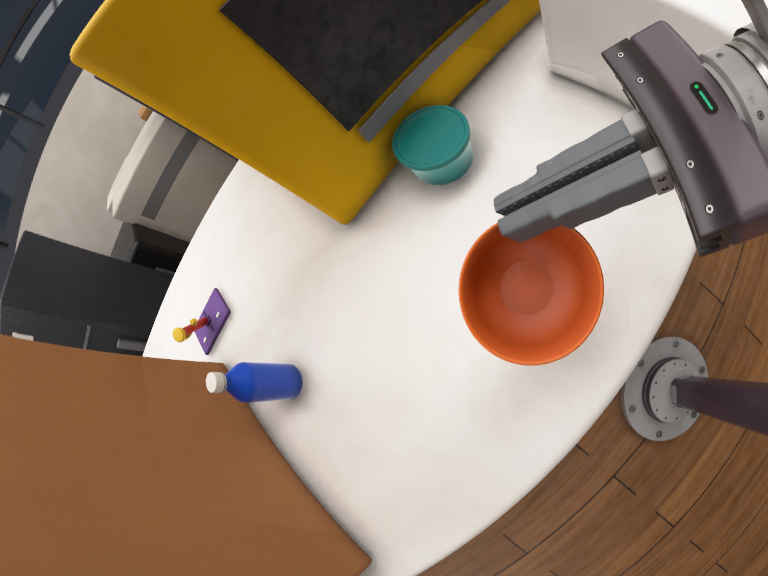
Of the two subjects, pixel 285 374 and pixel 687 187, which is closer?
pixel 687 187

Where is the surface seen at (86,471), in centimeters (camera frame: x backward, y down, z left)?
(-19.4, 20.8, 33.8)

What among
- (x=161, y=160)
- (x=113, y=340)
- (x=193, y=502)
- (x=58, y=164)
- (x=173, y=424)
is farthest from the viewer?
(x=58, y=164)

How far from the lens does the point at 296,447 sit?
46.6cm

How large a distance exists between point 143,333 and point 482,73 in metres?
1.391

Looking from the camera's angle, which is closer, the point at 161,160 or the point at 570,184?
the point at 570,184

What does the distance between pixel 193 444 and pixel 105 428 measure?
0.136 meters

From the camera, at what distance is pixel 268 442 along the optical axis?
47.3cm

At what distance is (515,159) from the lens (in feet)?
1.305

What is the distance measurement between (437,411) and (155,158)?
1.840 metres

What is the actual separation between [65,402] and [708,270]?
1.707 metres

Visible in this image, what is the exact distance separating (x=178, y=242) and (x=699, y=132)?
6.971 ft

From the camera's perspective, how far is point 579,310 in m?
0.195

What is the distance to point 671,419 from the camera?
2.071ft

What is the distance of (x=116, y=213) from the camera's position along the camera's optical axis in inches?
50.64

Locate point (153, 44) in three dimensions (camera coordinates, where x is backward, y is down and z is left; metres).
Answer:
(-0.160, -0.213, 0.201)

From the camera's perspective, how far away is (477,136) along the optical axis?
1.418 ft

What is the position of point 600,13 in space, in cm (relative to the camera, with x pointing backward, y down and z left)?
(-21.2, -34.1, -26.9)

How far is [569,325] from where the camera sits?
0.199m

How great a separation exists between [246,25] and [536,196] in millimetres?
295

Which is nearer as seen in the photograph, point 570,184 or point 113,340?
point 570,184

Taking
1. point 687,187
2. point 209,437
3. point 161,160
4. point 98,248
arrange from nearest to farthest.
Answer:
1. point 687,187
2. point 209,437
3. point 161,160
4. point 98,248

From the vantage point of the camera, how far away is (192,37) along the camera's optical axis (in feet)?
0.592
